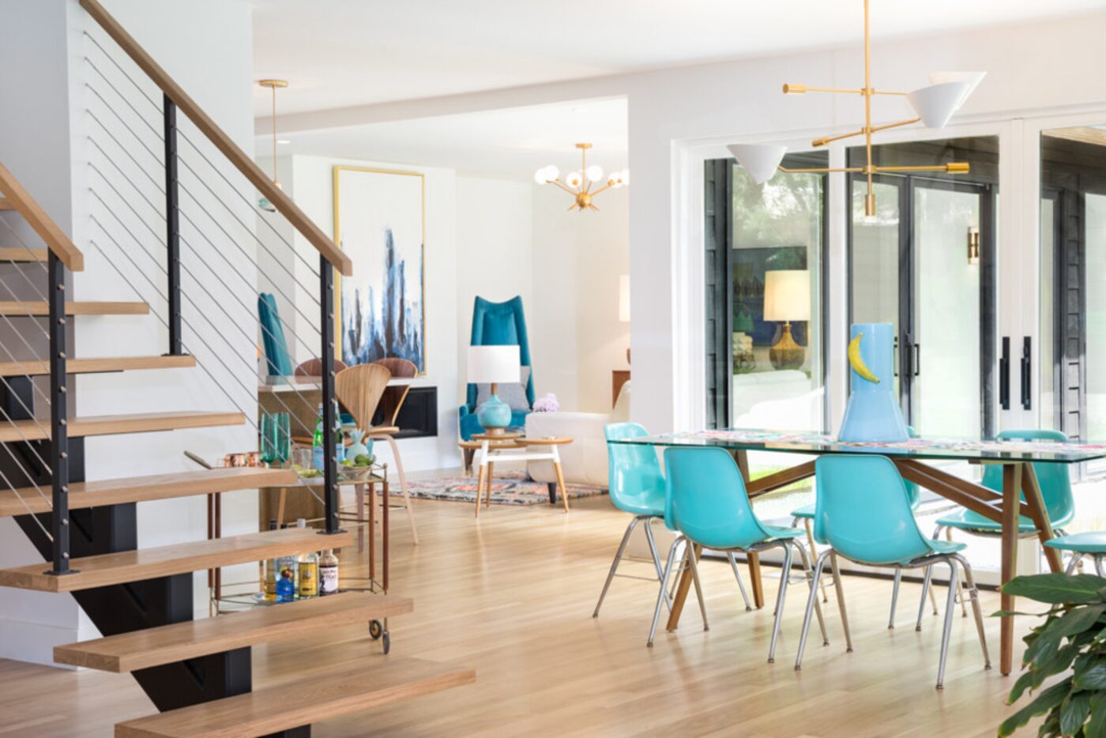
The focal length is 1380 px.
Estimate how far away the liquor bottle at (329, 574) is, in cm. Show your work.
Edge pixels: (328, 549), (329, 594)
Real span ≈ 15.9 cm
Span in pixels = √((329 - 328)² + (594 - 549)²) = 45 px
Distance from the camera = focal length · real span / span in pixels = 1380 · 15.9 / 45 = 487.6 cm
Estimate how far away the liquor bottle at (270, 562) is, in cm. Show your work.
Edge pixels: (270, 519), (268, 601)
Real span ≈ 29.0 cm
Span in pixels = √((270 - 268)² + (601 - 519)²) = 82 px
Distance from the camera = focal length · real span / span in pixels = 1380 · 29.0 / 82 = 488.0 cm
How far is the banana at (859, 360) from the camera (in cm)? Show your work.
Edge pixels: (856, 334), (874, 384)
Real span ≈ 21.2 cm
Span in pixels = √((874 - 856)² + (384 - 334)²) = 53 px
Distance from the camera = focal length · real span / span in pixels = 1380 · 21.2 / 53 = 552.0 cm
